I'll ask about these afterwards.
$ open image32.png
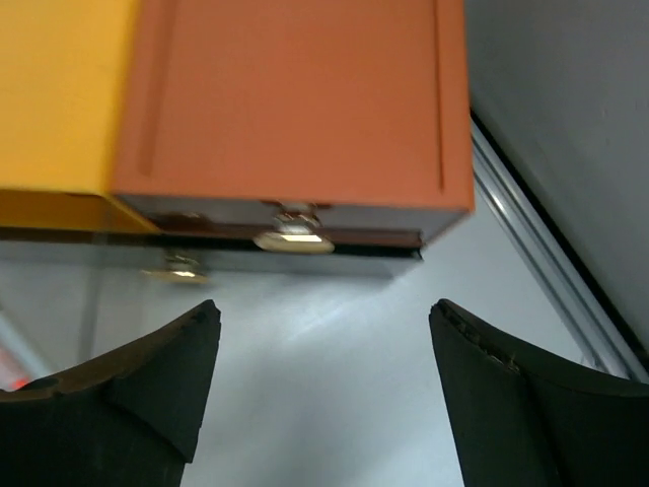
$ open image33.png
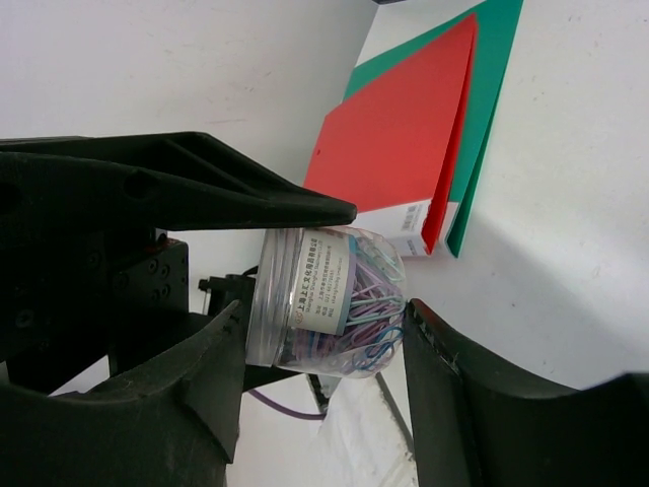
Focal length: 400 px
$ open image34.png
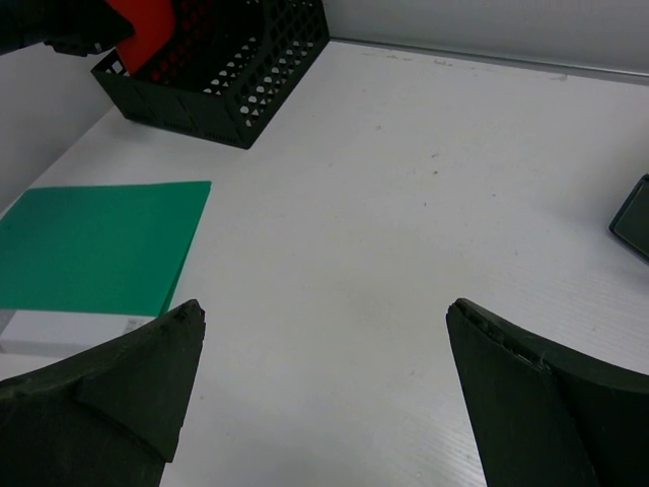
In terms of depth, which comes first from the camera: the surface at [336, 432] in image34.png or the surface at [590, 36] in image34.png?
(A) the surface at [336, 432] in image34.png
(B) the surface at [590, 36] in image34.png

A

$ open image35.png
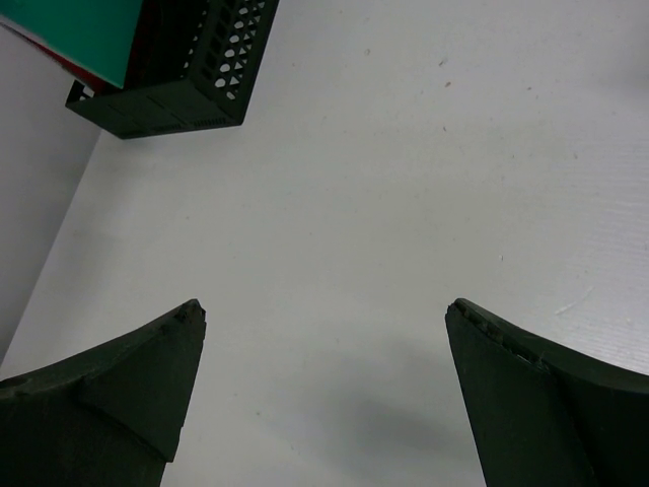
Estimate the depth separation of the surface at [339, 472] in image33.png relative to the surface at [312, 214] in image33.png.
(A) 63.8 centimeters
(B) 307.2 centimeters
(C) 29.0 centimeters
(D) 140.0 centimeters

C

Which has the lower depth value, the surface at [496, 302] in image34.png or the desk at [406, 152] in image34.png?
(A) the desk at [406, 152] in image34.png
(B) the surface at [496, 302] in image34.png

B

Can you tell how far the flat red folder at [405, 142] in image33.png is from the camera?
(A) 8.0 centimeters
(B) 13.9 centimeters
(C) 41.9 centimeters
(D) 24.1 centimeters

C

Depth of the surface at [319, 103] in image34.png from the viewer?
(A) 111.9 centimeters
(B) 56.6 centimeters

B

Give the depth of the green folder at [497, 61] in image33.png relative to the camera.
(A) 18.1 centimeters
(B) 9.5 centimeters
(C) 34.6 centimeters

C

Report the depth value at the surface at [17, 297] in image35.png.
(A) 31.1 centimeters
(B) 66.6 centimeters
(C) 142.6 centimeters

B

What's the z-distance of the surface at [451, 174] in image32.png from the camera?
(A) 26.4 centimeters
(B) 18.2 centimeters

B

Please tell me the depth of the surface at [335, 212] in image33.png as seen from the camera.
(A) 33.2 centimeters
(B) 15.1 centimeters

B

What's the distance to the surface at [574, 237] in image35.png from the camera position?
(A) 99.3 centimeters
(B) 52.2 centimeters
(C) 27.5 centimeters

C

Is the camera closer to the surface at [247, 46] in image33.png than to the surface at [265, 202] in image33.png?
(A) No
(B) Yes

A

